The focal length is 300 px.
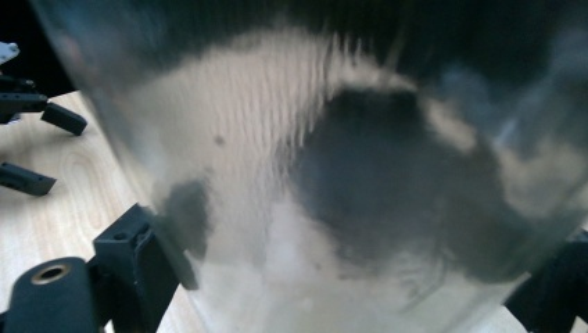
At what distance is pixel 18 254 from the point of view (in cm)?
24.2

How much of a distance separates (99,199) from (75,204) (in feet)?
0.066

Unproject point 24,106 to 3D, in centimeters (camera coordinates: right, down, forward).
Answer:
(-27.9, -6.2, 31.1)

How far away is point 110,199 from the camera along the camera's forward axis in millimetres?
287

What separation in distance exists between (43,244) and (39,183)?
59mm

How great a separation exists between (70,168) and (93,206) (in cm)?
7.0

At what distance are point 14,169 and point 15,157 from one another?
89 mm

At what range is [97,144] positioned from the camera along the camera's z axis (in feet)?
1.129

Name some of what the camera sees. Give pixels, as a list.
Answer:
- jar (347, 181)

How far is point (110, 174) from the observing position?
310 millimetres

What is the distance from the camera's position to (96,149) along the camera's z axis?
0.339 metres

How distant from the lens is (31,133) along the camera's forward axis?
1.161ft

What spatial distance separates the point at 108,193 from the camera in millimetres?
291

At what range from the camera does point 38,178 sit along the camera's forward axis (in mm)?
270

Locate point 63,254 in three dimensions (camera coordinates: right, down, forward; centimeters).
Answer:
(-18.7, 7.2, 24.3)
